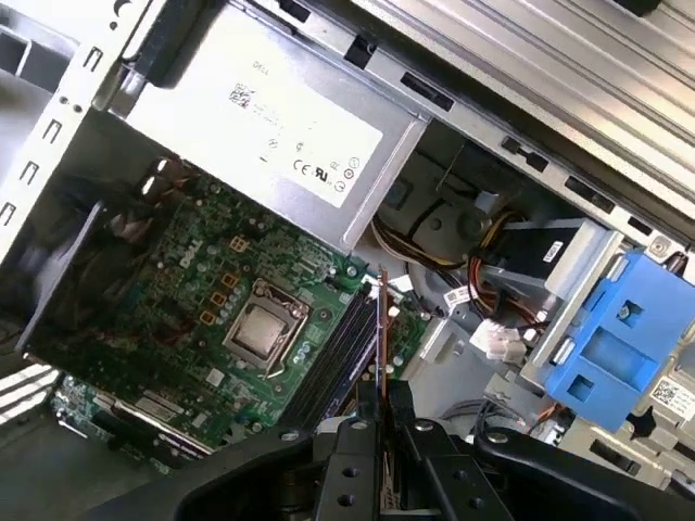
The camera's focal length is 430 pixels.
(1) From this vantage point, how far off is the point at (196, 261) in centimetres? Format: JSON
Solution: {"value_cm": 36.1}
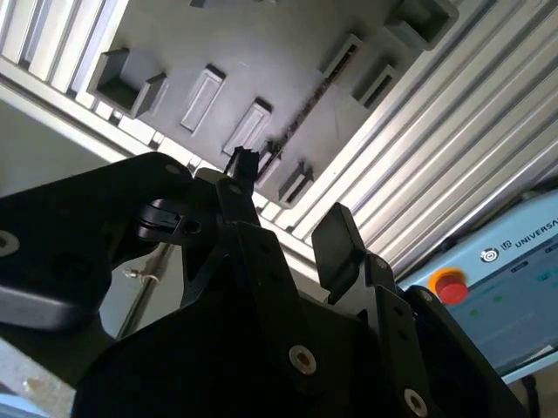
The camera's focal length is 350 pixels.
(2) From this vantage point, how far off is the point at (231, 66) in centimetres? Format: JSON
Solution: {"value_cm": 27.9}
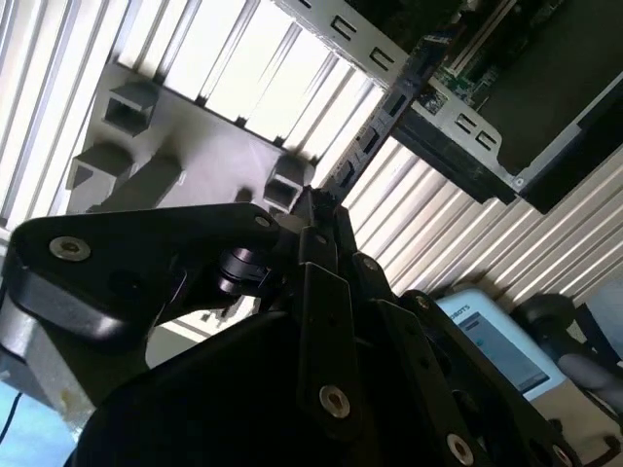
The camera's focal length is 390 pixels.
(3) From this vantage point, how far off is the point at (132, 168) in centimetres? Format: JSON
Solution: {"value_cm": 36.5}
